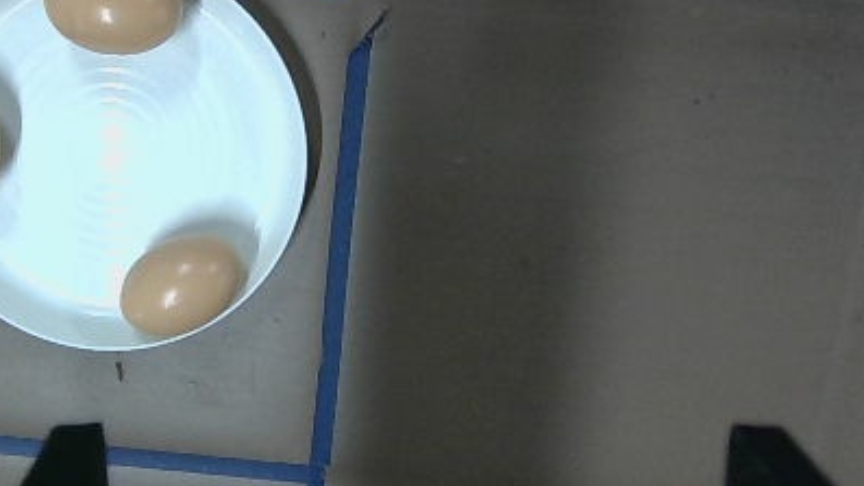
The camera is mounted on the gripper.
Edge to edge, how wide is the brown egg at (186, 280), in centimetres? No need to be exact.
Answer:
5 centimetres
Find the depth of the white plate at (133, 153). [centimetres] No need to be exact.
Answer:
46 centimetres
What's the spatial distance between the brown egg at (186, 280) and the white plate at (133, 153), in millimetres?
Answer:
67 millimetres
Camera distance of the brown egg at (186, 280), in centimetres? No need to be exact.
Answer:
44 centimetres
